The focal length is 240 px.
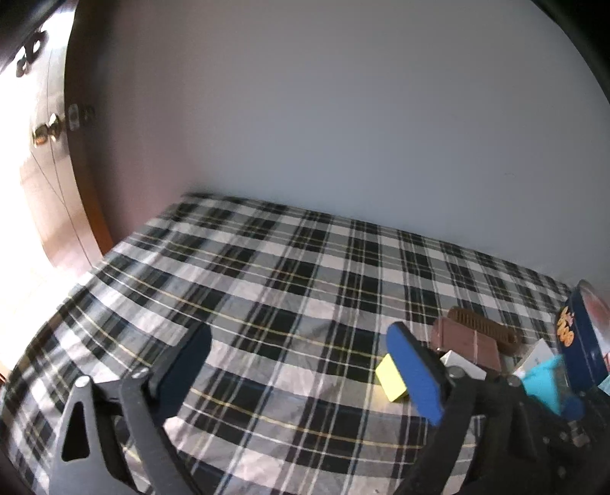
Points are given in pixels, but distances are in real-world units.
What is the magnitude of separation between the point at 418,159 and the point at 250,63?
0.887 feet

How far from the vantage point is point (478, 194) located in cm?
25.6

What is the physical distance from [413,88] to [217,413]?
0.384m

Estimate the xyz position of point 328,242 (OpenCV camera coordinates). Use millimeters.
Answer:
(37, -23, 285)

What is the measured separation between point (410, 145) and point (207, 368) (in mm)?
331

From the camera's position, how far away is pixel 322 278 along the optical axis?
9.20 inches

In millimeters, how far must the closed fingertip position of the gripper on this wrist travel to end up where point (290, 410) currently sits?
63

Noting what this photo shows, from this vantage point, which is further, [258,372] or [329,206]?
[329,206]

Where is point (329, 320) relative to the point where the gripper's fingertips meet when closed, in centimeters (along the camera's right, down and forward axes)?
(2.7, 1.5, 6.3)

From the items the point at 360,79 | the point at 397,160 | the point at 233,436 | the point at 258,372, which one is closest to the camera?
the point at 233,436

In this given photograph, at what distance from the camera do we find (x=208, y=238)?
278 mm

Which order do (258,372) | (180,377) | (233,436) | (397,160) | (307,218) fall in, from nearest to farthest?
(180,377) → (233,436) → (258,372) → (397,160) → (307,218)

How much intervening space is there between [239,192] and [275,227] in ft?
0.379

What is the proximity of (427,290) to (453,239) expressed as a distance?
0.147 m

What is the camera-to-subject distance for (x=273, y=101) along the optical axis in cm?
26.8

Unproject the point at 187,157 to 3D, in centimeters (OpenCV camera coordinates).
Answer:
(-19.5, -18.3, 35.2)

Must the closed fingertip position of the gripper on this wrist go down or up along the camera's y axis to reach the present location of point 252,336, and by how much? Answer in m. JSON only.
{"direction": "down", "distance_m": 0.025}

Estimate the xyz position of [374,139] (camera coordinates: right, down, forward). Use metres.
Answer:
(0.101, -0.160, 0.266)

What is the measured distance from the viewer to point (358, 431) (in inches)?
4.68

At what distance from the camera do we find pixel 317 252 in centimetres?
26.7

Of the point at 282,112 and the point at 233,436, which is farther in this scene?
the point at 282,112

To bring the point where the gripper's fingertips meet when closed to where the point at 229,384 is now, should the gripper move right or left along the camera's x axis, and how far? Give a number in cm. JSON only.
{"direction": "left", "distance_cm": 4.7}

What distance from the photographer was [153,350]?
0.152 m

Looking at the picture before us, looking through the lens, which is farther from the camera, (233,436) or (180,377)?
(233,436)

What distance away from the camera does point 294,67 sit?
232mm

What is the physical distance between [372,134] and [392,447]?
32.9cm

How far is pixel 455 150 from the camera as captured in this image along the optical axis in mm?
236
